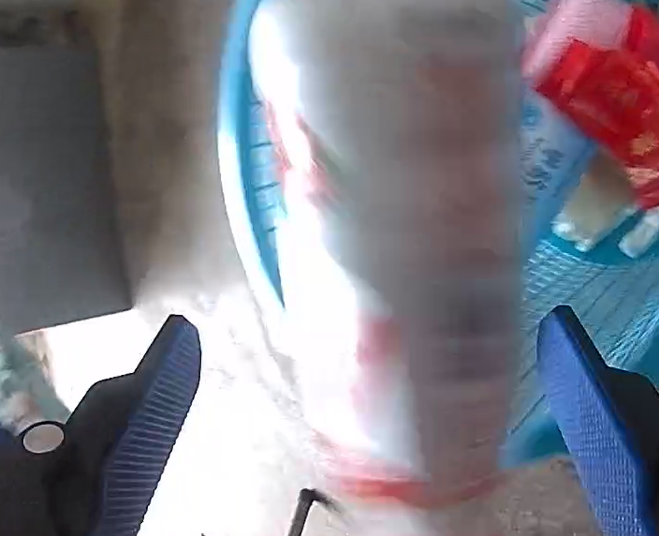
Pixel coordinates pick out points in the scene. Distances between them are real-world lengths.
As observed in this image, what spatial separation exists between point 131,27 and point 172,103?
22.8 centimetres

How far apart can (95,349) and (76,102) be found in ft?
2.345

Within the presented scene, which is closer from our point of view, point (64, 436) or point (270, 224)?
point (64, 436)

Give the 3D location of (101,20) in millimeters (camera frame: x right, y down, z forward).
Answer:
(-476, -487, 1035)

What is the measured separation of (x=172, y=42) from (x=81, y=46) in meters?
0.407

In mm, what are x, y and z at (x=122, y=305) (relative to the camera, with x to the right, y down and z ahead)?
(-429, 86, 1145)

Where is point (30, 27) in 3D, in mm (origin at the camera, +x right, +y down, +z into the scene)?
(-634, -471, 1007)

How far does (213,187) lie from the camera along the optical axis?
77.2 centimetres

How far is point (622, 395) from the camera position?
8.8cm

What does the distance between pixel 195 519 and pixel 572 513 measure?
0.935 metres

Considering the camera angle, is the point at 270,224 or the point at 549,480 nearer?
the point at 270,224

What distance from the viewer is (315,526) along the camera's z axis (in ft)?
2.490

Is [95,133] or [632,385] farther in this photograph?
[95,133]

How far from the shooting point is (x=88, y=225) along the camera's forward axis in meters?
1.090

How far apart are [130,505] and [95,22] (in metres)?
1.210

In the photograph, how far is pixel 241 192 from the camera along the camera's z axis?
0.301m

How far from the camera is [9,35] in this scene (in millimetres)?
981

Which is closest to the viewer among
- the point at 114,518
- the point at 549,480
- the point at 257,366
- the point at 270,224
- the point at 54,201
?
the point at 114,518

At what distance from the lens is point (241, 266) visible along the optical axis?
2.482ft

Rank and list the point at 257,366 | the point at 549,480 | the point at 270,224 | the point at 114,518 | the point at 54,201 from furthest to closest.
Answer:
the point at 54,201 → the point at 257,366 → the point at 549,480 → the point at 270,224 → the point at 114,518

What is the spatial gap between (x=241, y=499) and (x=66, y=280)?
536 millimetres

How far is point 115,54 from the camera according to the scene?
99.7 cm

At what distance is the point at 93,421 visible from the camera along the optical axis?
0.090 m
